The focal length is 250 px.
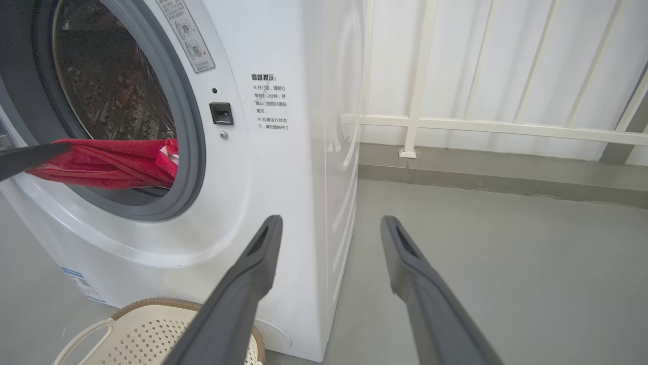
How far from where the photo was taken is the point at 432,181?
3.402ft

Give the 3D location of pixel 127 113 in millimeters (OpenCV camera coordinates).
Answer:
(-471, -211, 590)

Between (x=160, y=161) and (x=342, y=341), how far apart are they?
47.7 centimetres

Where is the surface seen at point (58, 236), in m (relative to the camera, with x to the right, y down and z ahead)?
(-0.490, 0.069, 0.442)

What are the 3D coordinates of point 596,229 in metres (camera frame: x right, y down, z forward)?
(0.914, 0.099, 0.778)

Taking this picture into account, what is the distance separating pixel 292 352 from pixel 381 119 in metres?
0.954

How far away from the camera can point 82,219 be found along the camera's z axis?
41.7 centimetres

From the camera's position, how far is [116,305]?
54.6 cm

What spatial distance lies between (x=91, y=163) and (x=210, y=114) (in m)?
0.196

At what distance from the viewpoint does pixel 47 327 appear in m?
0.547

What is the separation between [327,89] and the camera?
263 millimetres

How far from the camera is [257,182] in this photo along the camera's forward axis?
0.264 meters

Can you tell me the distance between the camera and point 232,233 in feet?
1.055

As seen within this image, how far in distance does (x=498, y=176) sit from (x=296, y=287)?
0.985 m

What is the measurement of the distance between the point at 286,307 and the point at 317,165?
240mm

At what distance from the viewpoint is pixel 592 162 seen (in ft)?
3.419

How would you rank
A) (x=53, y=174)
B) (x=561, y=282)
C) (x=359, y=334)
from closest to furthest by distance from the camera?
(x=53, y=174) → (x=359, y=334) → (x=561, y=282)

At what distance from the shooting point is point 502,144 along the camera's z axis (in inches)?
44.20

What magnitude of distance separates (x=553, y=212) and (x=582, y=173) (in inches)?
11.49

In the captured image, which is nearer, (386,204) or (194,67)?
(194,67)

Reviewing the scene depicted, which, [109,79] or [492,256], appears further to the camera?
[492,256]

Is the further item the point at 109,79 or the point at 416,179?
the point at 416,179

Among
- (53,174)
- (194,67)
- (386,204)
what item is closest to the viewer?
(194,67)
